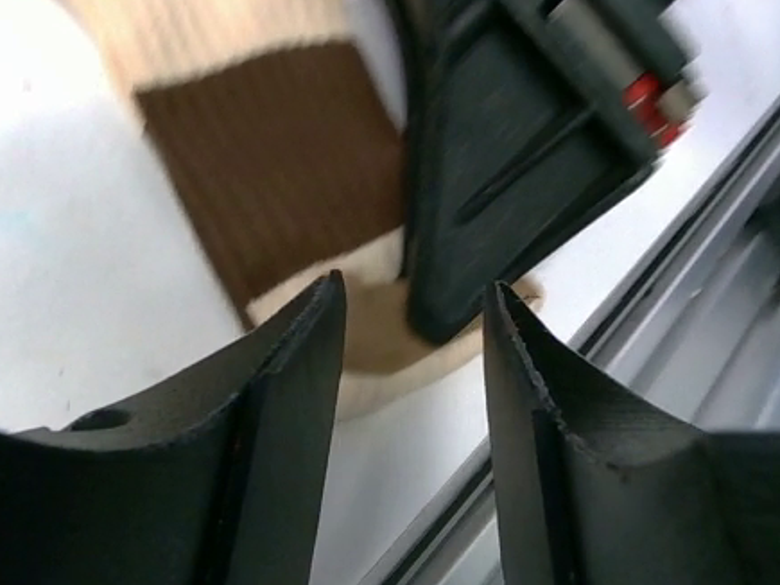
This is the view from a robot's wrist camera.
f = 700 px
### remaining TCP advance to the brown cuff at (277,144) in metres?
0.067 m more.

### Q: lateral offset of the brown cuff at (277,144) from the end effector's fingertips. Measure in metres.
0.044 m left, roughly.

